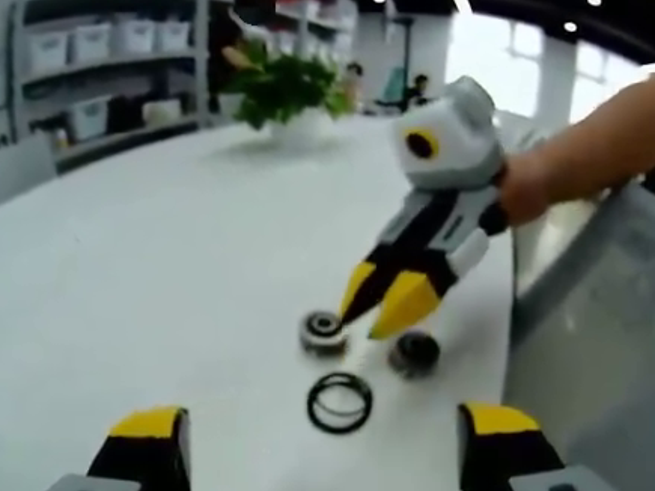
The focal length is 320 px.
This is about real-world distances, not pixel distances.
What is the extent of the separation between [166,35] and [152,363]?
236.9 centimetres

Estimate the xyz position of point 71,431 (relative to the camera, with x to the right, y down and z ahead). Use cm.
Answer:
(-19.5, 14.0, 15.3)

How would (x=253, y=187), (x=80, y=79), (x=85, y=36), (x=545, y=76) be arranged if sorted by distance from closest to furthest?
1. (x=253, y=187)
2. (x=85, y=36)
3. (x=80, y=79)
4. (x=545, y=76)

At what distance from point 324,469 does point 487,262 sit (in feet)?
1.106

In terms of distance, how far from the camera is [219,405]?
203 mm

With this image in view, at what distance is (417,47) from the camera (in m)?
4.222

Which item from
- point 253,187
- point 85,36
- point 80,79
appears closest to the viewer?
point 253,187

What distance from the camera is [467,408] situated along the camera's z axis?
0.100 meters

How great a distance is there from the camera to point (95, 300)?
28.8 centimetres

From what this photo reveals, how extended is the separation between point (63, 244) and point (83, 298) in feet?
0.616

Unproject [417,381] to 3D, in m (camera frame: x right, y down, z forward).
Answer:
(0.073, 0.108, 0.233)

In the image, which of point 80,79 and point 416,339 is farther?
point 80,79

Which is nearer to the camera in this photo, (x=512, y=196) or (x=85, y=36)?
(x=512, y=196)

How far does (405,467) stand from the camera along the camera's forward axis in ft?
0.553

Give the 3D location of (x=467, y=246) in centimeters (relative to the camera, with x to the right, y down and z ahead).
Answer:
(8.9, 0.0, 19.1)

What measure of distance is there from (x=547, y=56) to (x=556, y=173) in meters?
5.305

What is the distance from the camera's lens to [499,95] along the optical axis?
399.7 cm

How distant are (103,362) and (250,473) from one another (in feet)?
0.549

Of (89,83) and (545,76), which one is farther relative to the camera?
(545,76)

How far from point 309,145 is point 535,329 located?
0.774m

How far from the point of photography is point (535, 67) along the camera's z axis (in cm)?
355.7

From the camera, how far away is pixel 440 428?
7.65 inches

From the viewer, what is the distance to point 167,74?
219.3 cm
